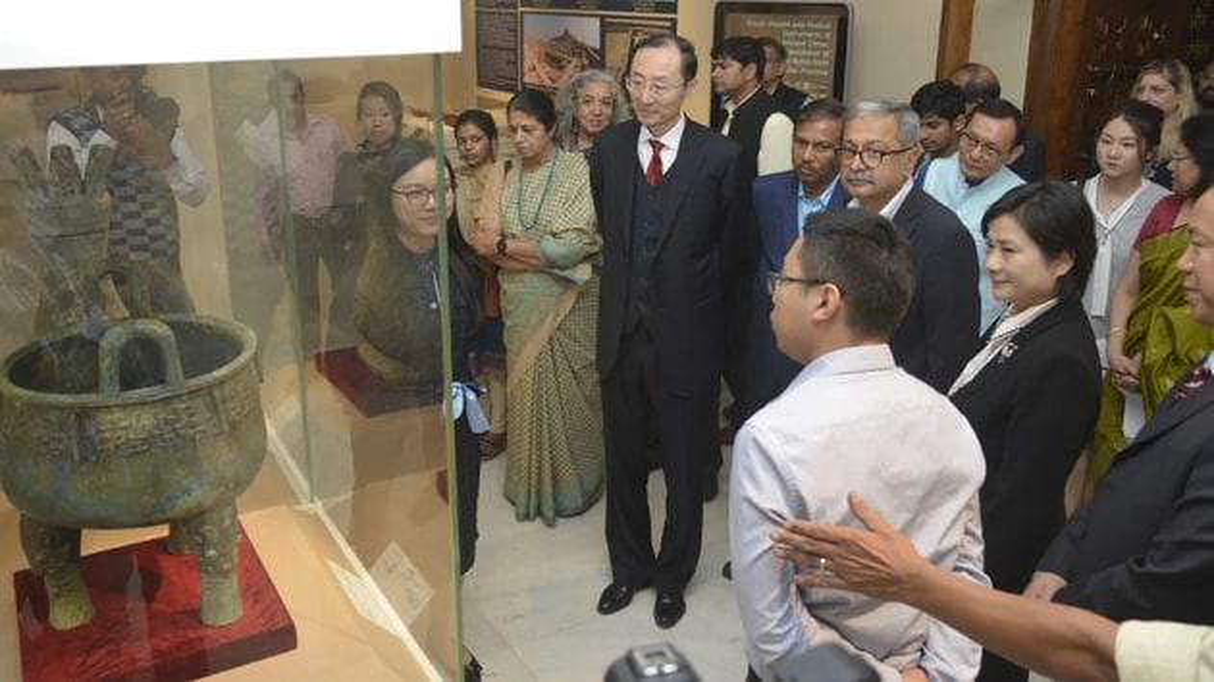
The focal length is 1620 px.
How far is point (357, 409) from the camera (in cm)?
346.5
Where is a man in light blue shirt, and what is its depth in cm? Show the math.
Position in the image: (781, 234)
Edges: (735, 430), (823, 99)
Apparent span = sqrt((823 - 735)^2 + (430 - 99)^2) = 342 px
Real span ≈ 96.6 cm
Distance from the camera = focal length * real span / apparent span = 1620 * 96.6 / 342 = 457.6 cm
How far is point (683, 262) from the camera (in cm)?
448.6
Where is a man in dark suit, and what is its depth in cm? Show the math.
Position in the image: (665, 313)
Edges: (654, 619), (671, 35)
Apparent span = sqrt((671 - 654)^2 + (619 - 35)^2) = 584 px
Real span ≈ 164.4 cm
Distance from the camera = focal length * real span / apparent span = 1620 * 164.4 / 584 = 456.0 cm
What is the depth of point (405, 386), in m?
3.348
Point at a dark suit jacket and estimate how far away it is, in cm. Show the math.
Position in the image: (1033, 434)
Edges: (1002, 588), (1064, 299)
Apparent span = sqrt((1064 - 1002)^2 + (588 - 299)^2) = 296 px
Real span ≈ 65.6 cm
Distance from the camera = focal length * real span / apparent span = 1620 * 65.6 / 296 = 359.0 cm
